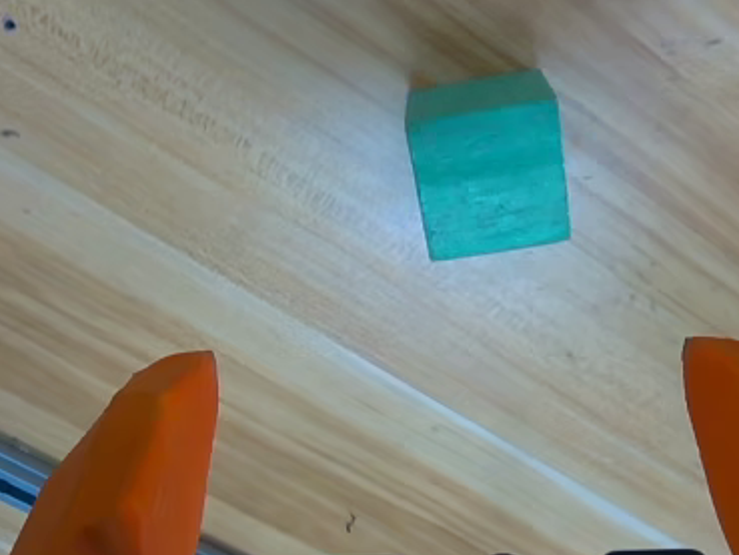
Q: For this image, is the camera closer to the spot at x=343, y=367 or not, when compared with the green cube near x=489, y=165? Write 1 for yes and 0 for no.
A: 0
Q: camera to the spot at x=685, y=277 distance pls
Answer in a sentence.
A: It's about 26.5 centimeters away.
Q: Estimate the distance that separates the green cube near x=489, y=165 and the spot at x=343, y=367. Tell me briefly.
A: Looks like 10.9 centimeters.
